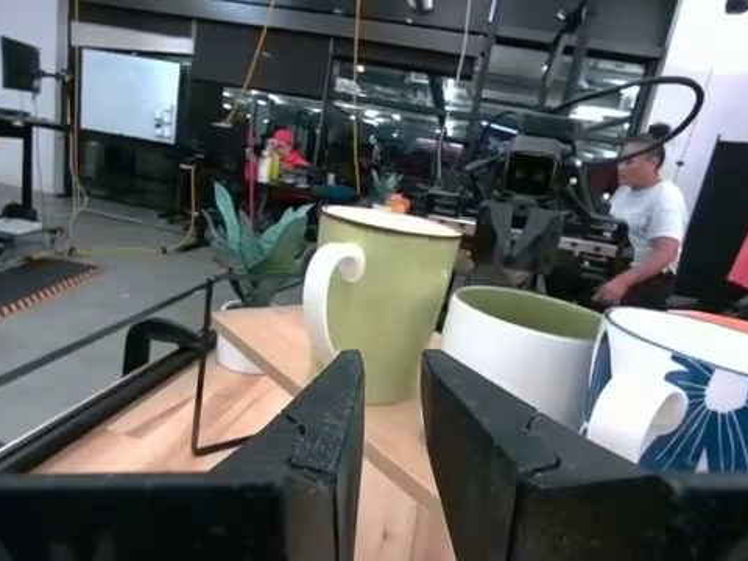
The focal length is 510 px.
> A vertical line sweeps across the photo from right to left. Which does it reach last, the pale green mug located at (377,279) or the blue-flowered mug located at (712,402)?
the pale green mug
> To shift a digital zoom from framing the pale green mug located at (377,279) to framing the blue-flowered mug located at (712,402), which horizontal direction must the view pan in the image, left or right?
right
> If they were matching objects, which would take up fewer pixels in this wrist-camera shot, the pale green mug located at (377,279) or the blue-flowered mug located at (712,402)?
the pale green mug
